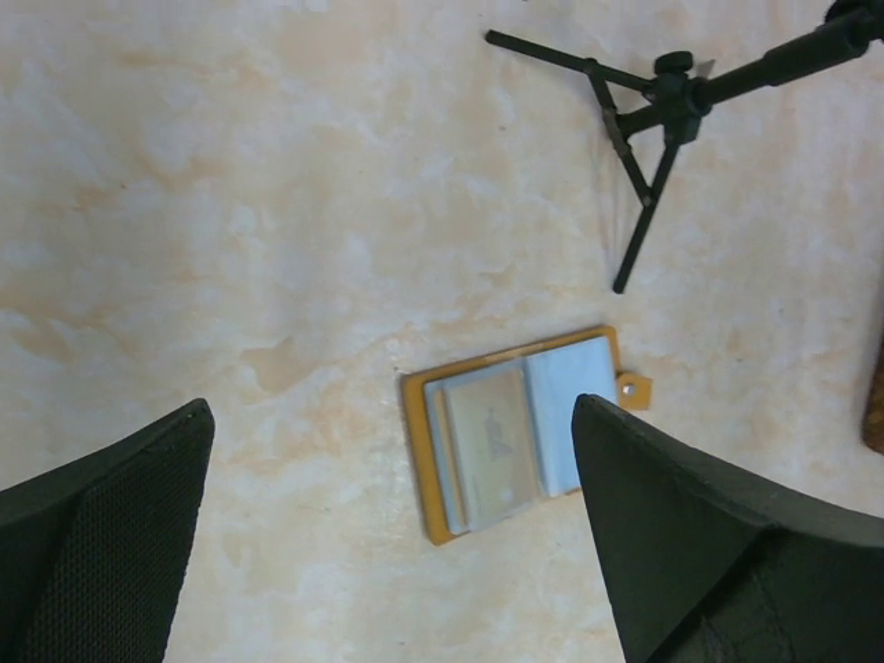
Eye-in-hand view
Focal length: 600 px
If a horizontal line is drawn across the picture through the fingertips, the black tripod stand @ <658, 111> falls above it.
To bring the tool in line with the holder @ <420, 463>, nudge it right.
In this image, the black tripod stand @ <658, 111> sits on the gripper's right.
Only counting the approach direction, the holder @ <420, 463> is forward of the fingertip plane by 87 mm.
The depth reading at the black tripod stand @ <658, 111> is 352 mm.
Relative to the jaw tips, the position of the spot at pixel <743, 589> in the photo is lower.
